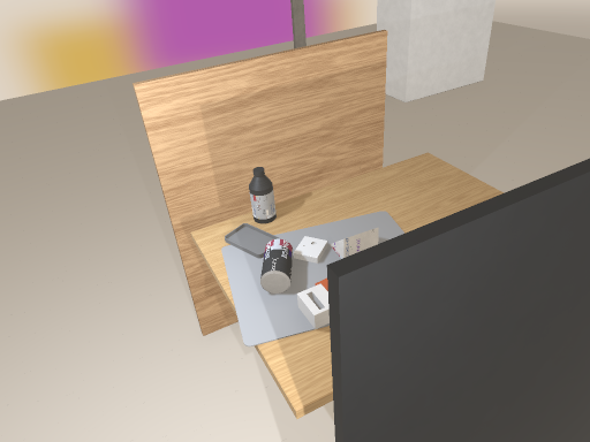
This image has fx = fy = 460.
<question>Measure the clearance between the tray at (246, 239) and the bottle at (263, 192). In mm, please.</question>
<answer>32</answer>
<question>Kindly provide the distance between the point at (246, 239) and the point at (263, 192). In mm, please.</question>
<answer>130</answer>
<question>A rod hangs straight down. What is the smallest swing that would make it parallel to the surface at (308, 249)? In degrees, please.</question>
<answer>89</answer>
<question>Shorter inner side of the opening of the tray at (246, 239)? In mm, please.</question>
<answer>77</answer>
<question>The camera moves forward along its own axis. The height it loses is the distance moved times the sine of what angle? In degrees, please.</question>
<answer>34</answer>
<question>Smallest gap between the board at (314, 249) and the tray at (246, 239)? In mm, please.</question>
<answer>56</answer>
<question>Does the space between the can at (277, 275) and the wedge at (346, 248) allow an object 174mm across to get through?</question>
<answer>No.</answer>
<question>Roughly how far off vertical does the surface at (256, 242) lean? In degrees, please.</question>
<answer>90</answer>
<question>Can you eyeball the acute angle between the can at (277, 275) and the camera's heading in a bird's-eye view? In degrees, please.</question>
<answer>5</answer>
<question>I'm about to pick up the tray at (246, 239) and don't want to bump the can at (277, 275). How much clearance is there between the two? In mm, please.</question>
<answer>21</answer>
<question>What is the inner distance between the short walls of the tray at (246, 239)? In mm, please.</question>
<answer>127</answer>
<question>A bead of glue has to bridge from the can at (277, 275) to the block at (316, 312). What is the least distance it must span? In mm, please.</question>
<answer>44</answer>
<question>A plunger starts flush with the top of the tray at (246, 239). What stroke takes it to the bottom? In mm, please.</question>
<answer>11</answer>
